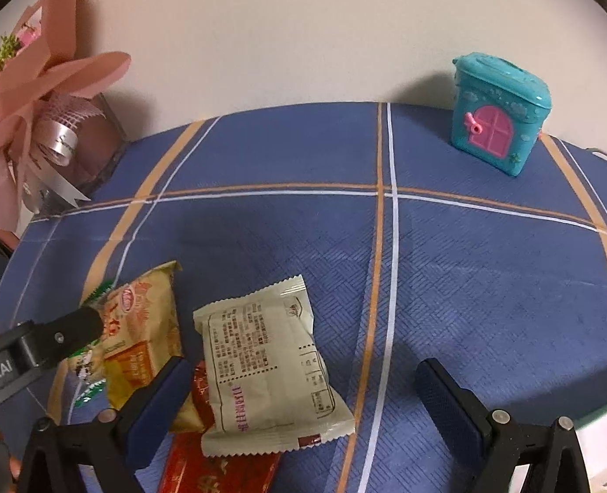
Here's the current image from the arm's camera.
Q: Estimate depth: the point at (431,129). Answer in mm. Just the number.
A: 217
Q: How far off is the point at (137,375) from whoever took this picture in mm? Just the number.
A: 94
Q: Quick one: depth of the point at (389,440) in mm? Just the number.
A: 92
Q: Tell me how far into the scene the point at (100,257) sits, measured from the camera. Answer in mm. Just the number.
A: 197
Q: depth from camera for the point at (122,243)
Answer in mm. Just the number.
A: 198
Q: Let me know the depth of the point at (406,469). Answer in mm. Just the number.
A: 82
